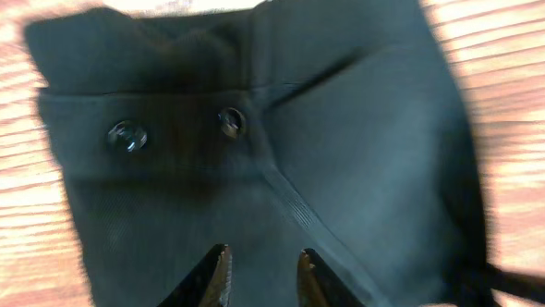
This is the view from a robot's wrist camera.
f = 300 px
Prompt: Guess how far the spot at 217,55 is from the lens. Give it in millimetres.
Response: 156

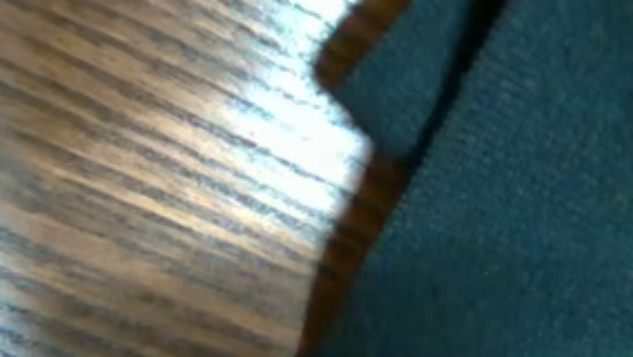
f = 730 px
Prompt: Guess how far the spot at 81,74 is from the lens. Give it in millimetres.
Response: 84

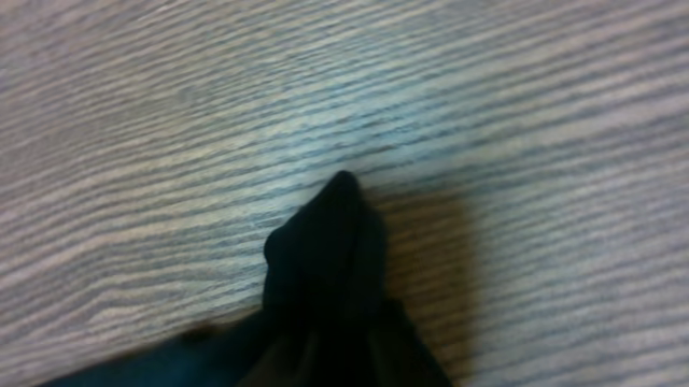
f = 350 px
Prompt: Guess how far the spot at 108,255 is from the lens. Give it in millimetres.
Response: 114

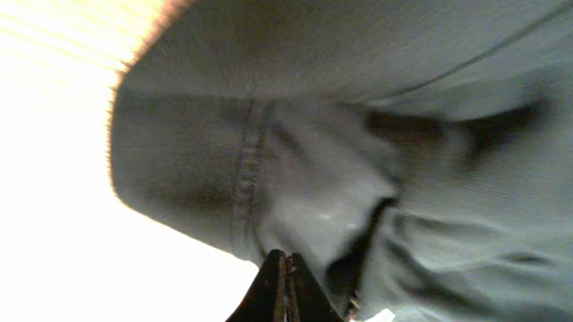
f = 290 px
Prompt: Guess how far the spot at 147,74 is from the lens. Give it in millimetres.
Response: 127

